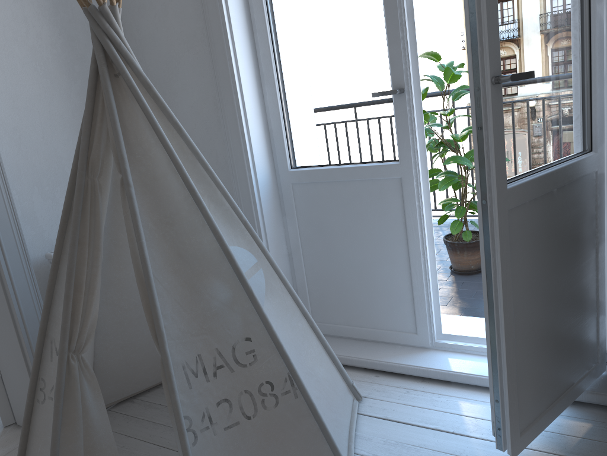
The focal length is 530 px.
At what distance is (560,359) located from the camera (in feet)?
5.21

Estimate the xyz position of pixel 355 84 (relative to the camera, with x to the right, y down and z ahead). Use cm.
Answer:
(20, -56, 200)

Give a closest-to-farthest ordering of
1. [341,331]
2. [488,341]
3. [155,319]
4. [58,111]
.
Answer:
[155,319] < [488,341] < [58,111] < [341,331]

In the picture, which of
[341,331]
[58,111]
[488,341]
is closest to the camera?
[488,341]

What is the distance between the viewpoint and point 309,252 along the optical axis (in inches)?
91.3

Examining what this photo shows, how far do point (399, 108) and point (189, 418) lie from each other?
49.9 inches

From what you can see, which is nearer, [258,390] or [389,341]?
[258,390]

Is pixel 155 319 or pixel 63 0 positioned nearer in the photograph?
pixel 155 319

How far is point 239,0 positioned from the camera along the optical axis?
207 cm

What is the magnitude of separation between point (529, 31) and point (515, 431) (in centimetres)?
106

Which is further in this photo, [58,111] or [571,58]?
[58,111]

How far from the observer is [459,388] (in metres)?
1.95

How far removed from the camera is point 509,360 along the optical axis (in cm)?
139

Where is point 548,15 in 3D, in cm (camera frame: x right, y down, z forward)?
(63, -56, 136)

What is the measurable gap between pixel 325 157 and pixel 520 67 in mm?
966

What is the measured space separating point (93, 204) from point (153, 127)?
0.27 meters

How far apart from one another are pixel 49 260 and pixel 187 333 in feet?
2.86

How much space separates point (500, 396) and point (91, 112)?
4.52 feet

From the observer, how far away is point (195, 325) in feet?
4.75

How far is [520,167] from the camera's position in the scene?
4.43 feet

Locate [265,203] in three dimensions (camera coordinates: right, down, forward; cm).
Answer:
(-16, -12, 223)

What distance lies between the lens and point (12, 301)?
6.23ft

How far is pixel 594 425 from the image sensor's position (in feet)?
5.39
